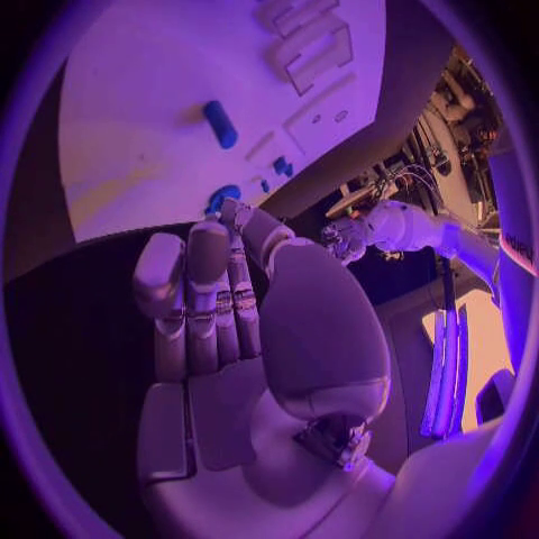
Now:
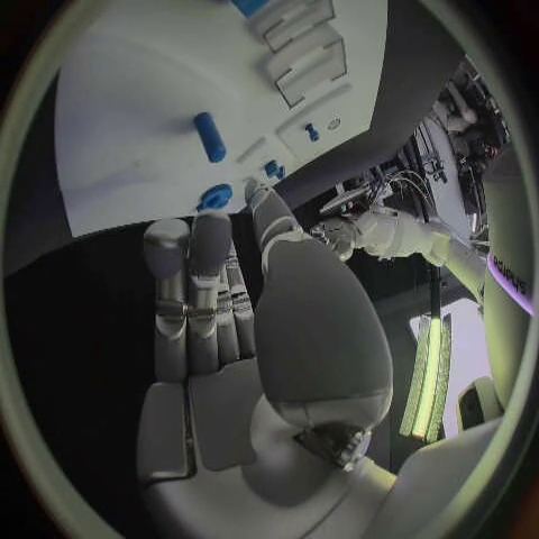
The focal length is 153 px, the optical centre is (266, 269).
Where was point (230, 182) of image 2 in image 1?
[239, 182]
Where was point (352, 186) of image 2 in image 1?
[357, 187]
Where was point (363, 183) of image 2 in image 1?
[367, 183]
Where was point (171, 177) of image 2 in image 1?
[178, 175]
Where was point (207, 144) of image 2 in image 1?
[218, 130]
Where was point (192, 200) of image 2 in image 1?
[200, 201]
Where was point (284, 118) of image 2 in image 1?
[293, 110]
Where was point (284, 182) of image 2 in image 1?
[292, 182]
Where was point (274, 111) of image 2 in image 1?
[283, 102]
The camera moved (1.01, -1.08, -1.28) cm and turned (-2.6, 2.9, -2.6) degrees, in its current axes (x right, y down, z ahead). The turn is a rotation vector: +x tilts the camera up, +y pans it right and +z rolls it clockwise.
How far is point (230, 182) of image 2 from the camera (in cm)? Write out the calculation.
In image 1: (239, 182)
Lens distortion: too large to triangulate
Estimated depth ≈ 25.0 cm
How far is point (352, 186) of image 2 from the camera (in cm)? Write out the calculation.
In image 1: (357, 187)
Lens distortion: too large to triangulate
Estimated depth ≈ 144.8 cm
